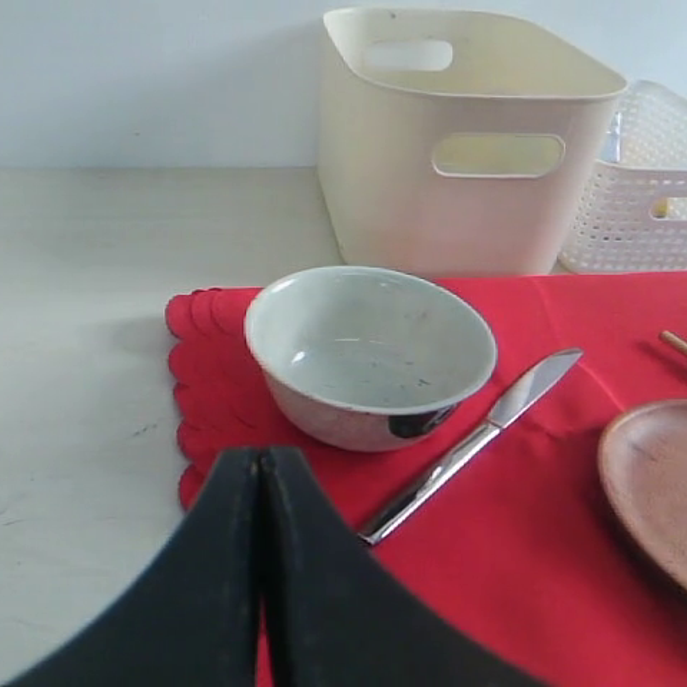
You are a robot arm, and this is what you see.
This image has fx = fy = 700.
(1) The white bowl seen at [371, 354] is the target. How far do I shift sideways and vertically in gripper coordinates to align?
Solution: right 67 millimeters, then down 93 millimeters
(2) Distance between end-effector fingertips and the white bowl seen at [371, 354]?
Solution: 293 millimeters
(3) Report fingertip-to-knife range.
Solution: 311 millimeters
